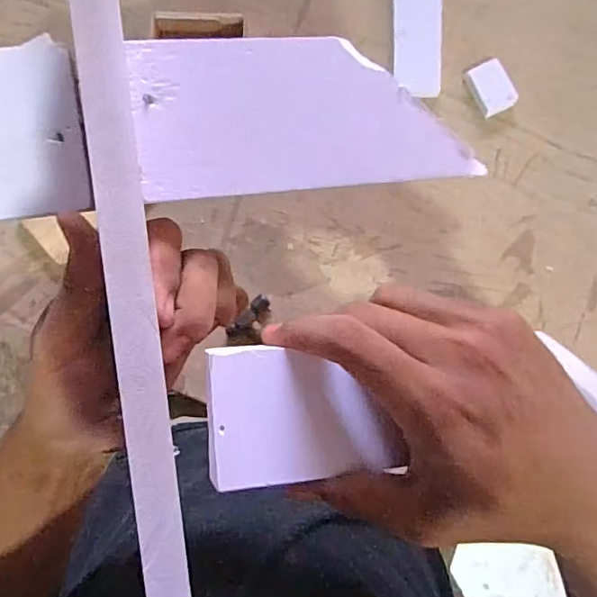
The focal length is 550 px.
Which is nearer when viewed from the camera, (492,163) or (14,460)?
(14,460)

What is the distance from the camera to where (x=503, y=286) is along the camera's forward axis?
2.268 ft

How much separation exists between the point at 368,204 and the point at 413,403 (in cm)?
48.2

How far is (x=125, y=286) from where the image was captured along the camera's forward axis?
0.682 feet

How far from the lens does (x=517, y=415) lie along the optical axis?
0.786ft

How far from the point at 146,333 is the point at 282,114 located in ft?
0.406

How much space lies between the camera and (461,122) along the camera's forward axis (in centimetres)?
69.6

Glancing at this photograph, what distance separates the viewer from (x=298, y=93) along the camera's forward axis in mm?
259

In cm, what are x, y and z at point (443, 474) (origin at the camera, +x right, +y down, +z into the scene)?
(5.9, 7.3, 23.9)

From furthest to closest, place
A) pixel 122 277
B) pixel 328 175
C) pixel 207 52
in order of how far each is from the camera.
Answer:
pixel 328 175
pixel 207 52
pixel 122 277

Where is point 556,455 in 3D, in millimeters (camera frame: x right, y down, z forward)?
(107, 66, 248)

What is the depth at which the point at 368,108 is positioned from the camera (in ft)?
0.886

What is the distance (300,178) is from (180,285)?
0.255 feet

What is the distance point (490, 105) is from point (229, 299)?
55.7cm

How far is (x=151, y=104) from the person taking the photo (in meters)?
0.234

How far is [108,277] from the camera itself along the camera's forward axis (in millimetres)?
205

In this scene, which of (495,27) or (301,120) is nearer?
(301,120)

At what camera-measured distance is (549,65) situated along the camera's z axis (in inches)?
28.21

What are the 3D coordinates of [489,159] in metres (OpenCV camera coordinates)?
(0.229, -0.171, 0.694)

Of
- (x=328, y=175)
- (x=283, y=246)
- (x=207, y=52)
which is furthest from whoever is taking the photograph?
(x=283, y=246)

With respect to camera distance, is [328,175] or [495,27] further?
[495,27]

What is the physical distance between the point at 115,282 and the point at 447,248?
553mm

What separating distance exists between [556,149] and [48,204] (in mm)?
660
